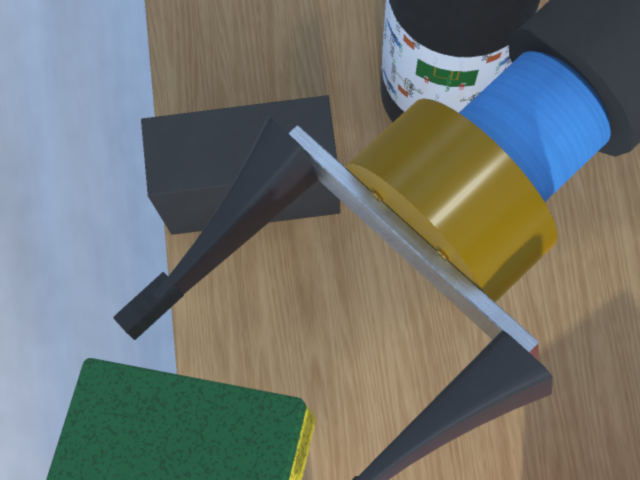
Q: Quick check: how far is the box seen at (x=217, y=154) from pixel (x=101, y=263)? Roughly is fine.
A: approximately 33 cm
Q: Pixel (x=624, y=46) vs the box seen at (x=217, y=154): is the first one farther from the camera? Reply YES or NO.
A: NO
Q: Depth reading at pixel (x=101, y=263)? Roughly is fine.
A: approximately 98 cm
Q: the depth at pixel (x=201, y=467)? Roughly is fine.
A: approximately 39 cm
Q: Looking at this photo, what's the depth of pixel (x=529, y=130)? Roughly is fine.
A: approximately 41 cm
Q: What depth does the camera see pixel (x=93, y=418) at? Roughly is fine.
A: approximately 40 cm
